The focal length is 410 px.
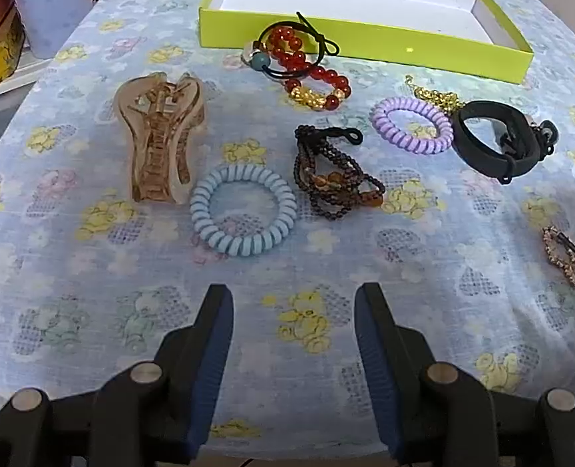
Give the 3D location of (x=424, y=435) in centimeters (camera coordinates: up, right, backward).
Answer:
(-3.9, 2.6, -6.8)

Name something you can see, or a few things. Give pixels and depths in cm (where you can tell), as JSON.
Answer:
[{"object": "blue spiral hair tie", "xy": [203, 208]}, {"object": "dark bead bracelet", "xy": [337, 177]}, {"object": "shallow lime-green box", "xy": [364, 44], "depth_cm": 28.5}, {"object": "purple spiral tie", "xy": [383, 118]}, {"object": "gold chain", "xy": [434, 96]}, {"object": "black band", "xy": [490, 111]}]

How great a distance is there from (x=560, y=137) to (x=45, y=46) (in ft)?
3.075

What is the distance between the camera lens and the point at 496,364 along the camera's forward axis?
0.529 ft

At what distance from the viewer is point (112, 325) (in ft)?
0.541

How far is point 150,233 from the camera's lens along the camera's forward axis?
194 mm

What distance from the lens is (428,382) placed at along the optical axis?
0.076 m

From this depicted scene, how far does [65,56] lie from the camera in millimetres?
283

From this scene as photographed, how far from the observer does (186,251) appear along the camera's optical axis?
190mm

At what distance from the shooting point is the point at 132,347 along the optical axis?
16.0 cm

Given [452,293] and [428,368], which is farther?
[452,293]

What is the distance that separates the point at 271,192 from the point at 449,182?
0.104 metres

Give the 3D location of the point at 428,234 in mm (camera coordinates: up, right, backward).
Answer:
(-1, 73, -204)

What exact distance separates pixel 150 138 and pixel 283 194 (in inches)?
2.82

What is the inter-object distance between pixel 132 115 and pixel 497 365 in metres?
0.208

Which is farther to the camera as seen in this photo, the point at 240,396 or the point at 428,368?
the point at 240,396

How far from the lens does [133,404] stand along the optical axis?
0.230 ft

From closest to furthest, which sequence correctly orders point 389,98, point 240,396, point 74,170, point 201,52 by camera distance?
1. point 240,396
2. point 74,170
3. point 389,98
4. point 201,52
